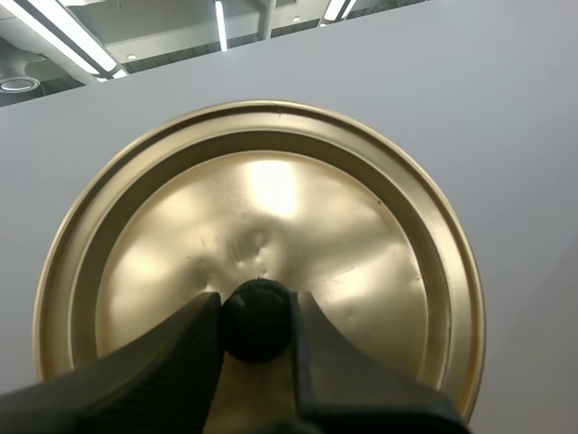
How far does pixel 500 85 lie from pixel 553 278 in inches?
10.51

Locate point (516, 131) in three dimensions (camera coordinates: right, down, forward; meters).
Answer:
(0.287, -0.108, 0.447)

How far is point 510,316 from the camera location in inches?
18.67

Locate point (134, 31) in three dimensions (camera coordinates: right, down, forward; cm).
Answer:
(-129.2, -155.5, 301.0)

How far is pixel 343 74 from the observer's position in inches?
15.93

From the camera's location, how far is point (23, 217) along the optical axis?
36.8 centimetres

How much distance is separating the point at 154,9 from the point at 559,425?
10.241 feet

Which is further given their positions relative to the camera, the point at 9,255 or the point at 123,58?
the point at 123,58

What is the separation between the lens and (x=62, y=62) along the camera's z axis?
3.154m

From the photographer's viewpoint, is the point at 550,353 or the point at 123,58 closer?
the point at 550,353

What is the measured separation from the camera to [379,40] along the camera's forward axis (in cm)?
40.7

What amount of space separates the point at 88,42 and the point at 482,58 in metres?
3.321

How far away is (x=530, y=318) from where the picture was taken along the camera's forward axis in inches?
18.83

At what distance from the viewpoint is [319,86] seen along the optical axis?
0.402 metres

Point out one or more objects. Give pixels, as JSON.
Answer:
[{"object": "lid", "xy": [270, 197]}]

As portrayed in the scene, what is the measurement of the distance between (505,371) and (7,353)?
23.76 inches

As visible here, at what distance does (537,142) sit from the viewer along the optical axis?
0.454m

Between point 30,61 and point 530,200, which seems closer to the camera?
point 530,200
